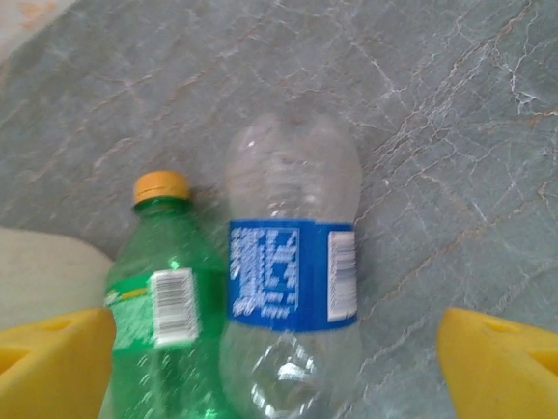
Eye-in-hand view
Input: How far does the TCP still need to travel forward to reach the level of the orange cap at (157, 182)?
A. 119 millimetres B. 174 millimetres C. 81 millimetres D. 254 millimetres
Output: A
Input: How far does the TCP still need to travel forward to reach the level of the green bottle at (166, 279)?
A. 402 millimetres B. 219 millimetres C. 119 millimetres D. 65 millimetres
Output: D
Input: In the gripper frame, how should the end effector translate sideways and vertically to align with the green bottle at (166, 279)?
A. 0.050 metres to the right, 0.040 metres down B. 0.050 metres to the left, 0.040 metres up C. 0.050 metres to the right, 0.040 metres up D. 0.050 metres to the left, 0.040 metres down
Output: D
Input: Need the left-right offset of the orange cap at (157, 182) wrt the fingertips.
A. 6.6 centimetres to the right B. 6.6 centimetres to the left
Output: B
